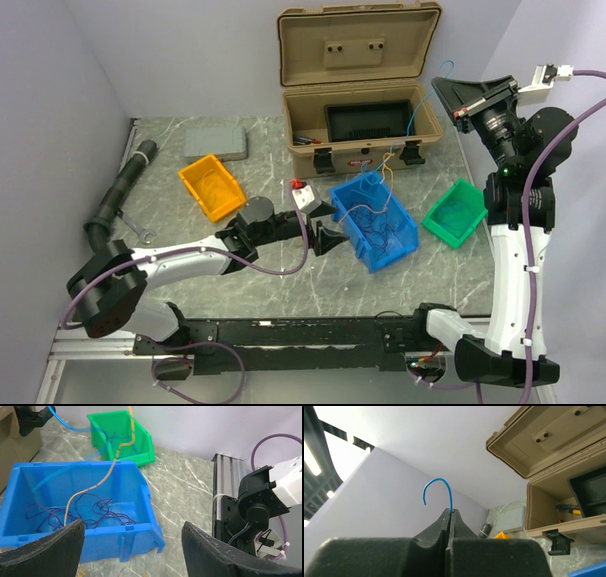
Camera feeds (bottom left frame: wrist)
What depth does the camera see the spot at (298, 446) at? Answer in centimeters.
About 57.4 cm.
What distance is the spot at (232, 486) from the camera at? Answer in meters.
About 0.549 m.
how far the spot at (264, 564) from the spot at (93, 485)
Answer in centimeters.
About 34.5 cm.
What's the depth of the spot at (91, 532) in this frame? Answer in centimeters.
About 25.3 cm.
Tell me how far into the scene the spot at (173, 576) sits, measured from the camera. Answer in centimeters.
About 34.7 cm.
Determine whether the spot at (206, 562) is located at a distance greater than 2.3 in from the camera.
Yes.
